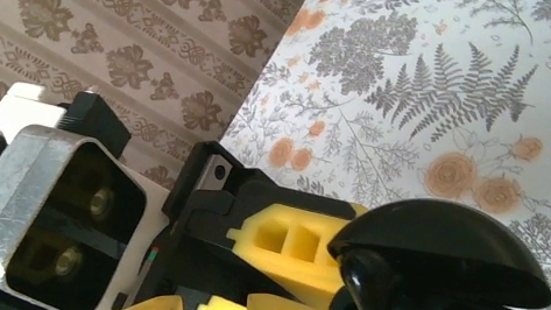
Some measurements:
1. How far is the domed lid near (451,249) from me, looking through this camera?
~0.093 metres
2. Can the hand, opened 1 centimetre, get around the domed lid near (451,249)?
no
